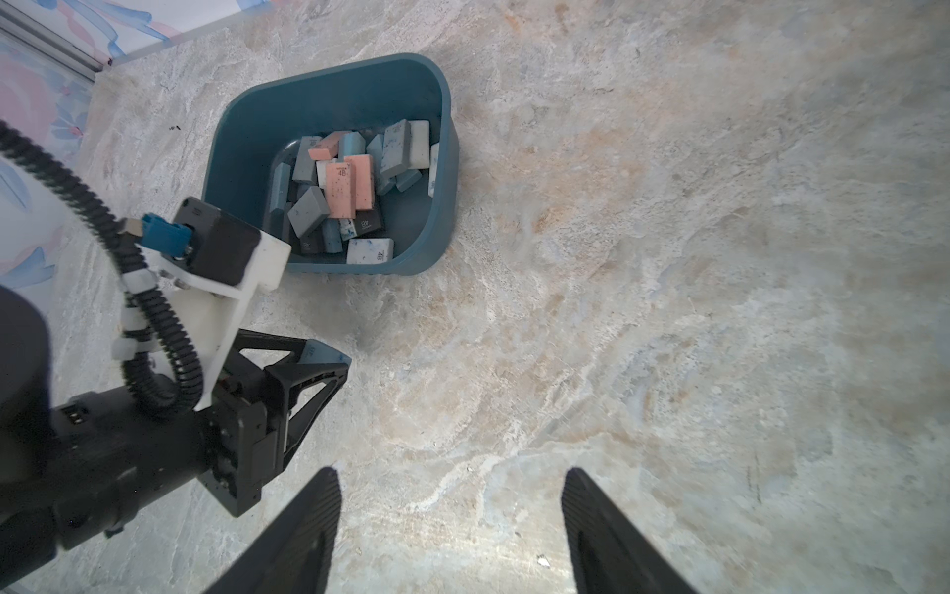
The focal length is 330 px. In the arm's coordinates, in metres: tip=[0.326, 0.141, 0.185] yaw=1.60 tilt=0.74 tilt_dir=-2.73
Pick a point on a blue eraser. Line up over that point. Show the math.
Blue eraser: pixel (354, 143)
Spot straight below the gripper: (528, 416)
Offset right in the picture ≈ -0.147 m
Offset up in the picture ≈ 0.226 m
Picture right, in the arm's axes = (cos(yaw), sin(yaw)) = (cos(1.60), sin(1.60)) = (-0.029, 1.000)
Picture up, in the arm's axes = (-sin(yaw), cos(yaw)) = (-1.000, -0.029)
Move = offset right · picture right + offset up · picture up = -0.147 · (-0.029, 1.000) + 0.226 · (-1.000, -0.029) = (-0.222, -0.154) m
Target = tip + move = (0.326, 0.141) + (-0.222, -0.154) = (0.104, -0.013) m
Length of the move = √((-0.222)² + (-0.154)²) = 0.270 m
Lined up to begin with (within 0.02 m)? 0.270 ≥ 0.02, so no
